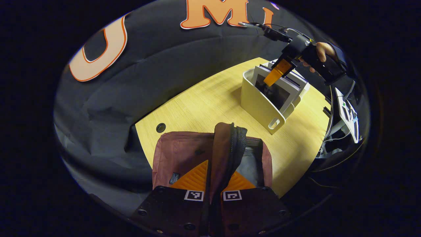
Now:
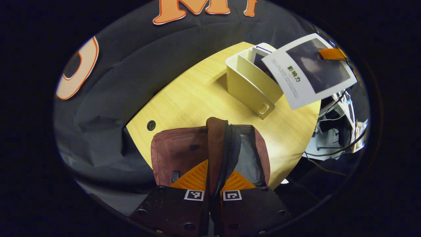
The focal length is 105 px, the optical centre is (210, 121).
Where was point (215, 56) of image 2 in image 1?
[232, 69]
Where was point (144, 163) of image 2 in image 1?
[145, 163]
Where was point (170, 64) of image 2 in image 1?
[189, 71]
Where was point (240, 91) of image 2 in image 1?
[253, 104]
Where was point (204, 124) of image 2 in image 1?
[212, 131]
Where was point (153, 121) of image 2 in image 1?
[163, 124]
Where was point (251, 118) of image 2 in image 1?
[260, 132]
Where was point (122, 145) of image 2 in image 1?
[127, 142]
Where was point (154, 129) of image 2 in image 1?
[163, 131]
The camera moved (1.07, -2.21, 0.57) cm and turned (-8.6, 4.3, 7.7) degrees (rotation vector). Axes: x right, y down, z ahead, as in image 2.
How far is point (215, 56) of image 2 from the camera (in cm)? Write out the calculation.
Match in image 1: (232, 69)
Lens distortion: too large to triangulate
Estimated depth ≈ 59.2 cm
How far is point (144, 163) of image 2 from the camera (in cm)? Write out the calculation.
Match in image 1: (145, 163)
Lens distortion: too large to triangulate
Estimated depth ≈ 46.7 cm
